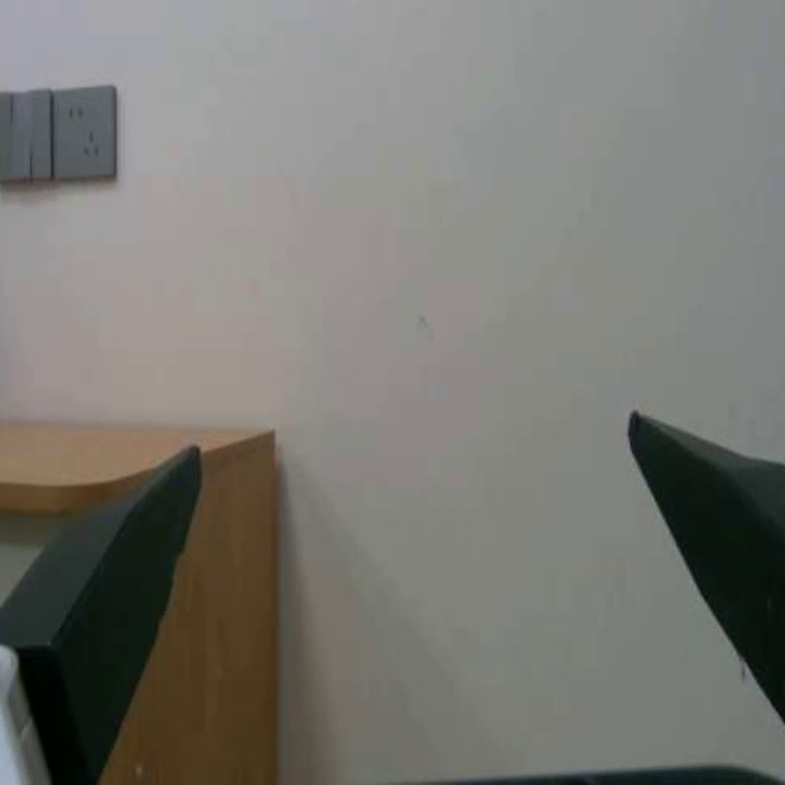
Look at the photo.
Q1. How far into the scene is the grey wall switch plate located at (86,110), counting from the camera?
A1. I'd say 27.6 in.

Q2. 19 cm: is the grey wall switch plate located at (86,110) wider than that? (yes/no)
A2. no

